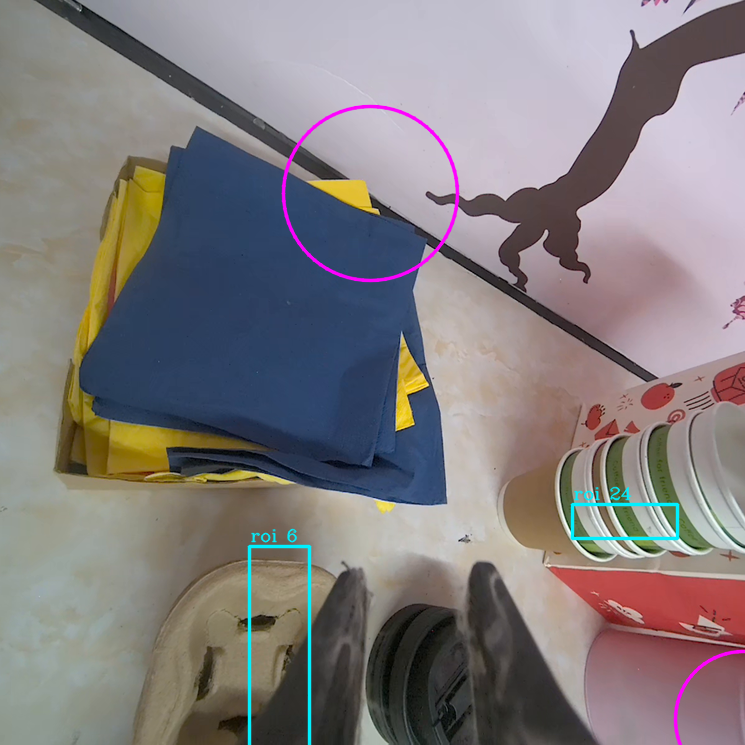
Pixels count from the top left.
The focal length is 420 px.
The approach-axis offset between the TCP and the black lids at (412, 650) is 111 mm.
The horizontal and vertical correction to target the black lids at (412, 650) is 0 mm right and 213 mm down.
